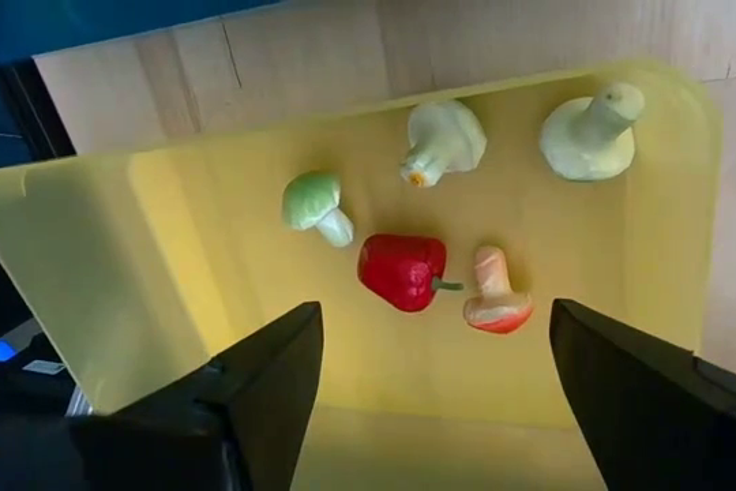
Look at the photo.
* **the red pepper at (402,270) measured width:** 0.04 m
